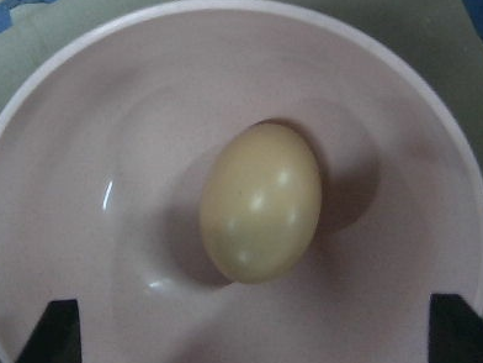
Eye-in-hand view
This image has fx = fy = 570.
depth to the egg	8 inches.
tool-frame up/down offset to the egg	Up by 1 inch.
